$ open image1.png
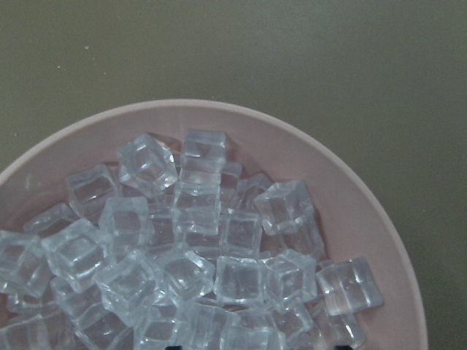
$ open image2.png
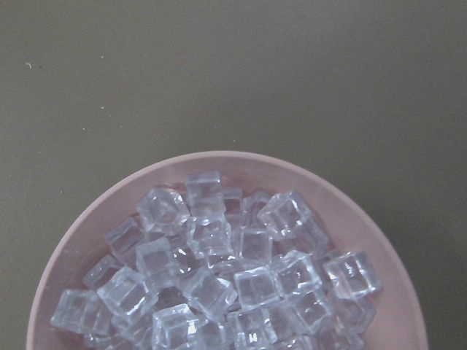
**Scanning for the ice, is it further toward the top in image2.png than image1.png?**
no

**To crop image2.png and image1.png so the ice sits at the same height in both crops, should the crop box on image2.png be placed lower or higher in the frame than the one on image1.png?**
lower

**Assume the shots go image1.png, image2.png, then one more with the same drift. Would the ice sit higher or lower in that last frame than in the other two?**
lower

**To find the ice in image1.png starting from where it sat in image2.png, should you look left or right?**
left

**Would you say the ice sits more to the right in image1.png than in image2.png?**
no

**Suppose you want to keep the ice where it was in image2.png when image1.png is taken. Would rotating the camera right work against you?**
yes

